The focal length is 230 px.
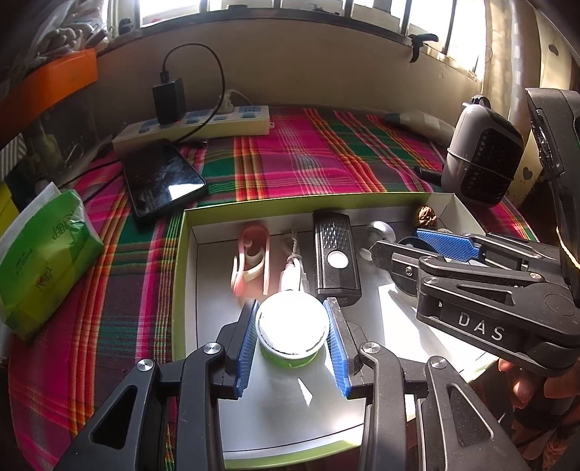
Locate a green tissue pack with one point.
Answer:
(43, 254)

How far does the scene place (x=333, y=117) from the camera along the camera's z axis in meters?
0.39

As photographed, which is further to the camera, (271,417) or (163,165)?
(163,165)

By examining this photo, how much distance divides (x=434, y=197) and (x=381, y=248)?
0.319 feet

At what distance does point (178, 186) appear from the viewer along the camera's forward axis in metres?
0.20

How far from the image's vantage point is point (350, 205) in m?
0.17

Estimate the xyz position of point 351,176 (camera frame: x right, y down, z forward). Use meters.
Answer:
(0.068, -0.067, 0.242)

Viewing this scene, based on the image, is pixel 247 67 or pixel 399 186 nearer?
pixel 399 186

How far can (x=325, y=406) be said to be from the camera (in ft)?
0.32

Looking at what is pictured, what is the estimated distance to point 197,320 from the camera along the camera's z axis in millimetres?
124

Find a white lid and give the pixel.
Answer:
(291, 328)

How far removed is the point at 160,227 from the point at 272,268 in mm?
108

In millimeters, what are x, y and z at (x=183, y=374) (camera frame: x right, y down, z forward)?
(-36, 46, 60)

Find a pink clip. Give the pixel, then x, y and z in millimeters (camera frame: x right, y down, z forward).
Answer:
[250,261], at (-24, 16, 139)

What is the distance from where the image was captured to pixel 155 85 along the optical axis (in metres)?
0.23

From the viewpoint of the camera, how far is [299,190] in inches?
8.39

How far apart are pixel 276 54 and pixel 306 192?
0.34 metres

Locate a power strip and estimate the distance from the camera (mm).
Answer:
[195,125], 275 mm

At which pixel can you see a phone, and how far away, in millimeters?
(161, 180), 205 millimeters

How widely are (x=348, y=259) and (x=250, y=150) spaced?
19.3cm

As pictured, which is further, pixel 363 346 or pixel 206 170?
pixel 206 170

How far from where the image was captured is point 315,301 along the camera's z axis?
103mm
